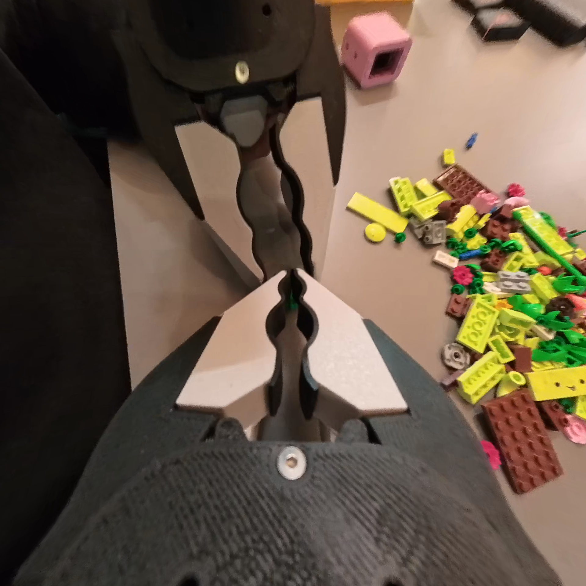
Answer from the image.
Out of the surface at (33, 247) and the surface at (241, 320), which one is the farther away?
The surface at (33, 247) is the farther one.
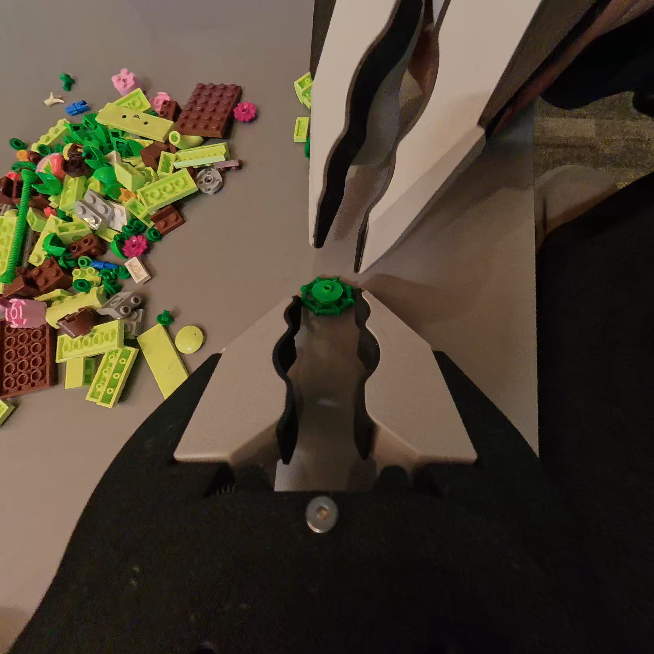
Out of the surface at (329, 587) and the surface at (521, 255), which one is the farther away?
The surface at (521, 255) is the farther one.
